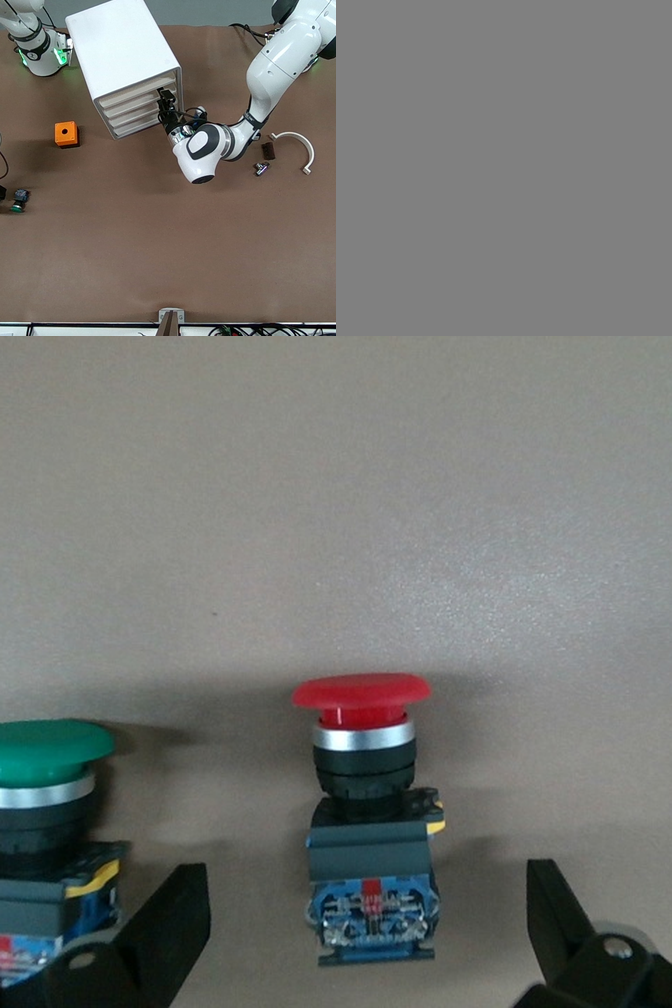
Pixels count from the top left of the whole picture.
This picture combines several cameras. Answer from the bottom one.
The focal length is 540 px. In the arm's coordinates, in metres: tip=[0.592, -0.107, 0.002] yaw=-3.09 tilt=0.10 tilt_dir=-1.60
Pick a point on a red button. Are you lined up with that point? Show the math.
Red button: pixel (363, 798)
Going straight down, the gripper lands at: (367, 871)
Error right in the image ≈ -0.001 m
Error up in the image ≈ 0.024 m
Image right, in the arm's axes = (cos(yaw), sin(yaw)) = (cos(-3.09), sin(-3.09)) = (-0.999, -0.052)
Image up, in the arm's axes = (-sin(yaw), cos(yaw)) = (0.052, -0.999)
Move = error right * image right + error up * image up = -0.001 * (-0.999, -0.052) + 0.024 * (0.052, -0.999) = (0.002, -0.024) m
New position = tip + move = (0.592, -0.107) + (0.002, -0.024) = (0.594, -0.131) m
Length of the move = sqrt(0.002^2 + (-0.024)^2) = 0.024 m
Lined up (within 0.02 m)? 0.024 >= 0.02, so no
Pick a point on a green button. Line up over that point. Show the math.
Green button: pixel (35, 805)
Going straight down, the gripper lands at: (367, 871)
Error right in the image ≈ -0.091 m
Error up in the image ≈ 0.025 m
Image right, in the arm's axes = (cos(yaw), sin(yaw)) = (cos(-3.09), sin(-3.09)) = (-0.999, -0.052)
Image up, in the arm's axes = (-sin(yaw), cos(yaw)) = (0.052, -0.999)
Move = error right * image right + error up * image up = -0.091 * (-0.999, -0.052) + 0.025 * (0.052, -0.999) = (0.092, -0.020) m
New position = tip + move = (0.592, -0.107) + (0.092, -0.020) = (0.684, -0.127) m
Length of the move = sqrt(0.092^2 + (-0.020)^2) = 0.094 m
Lined up already (within 0.02 m)? 0.094 >= 0.02, so no
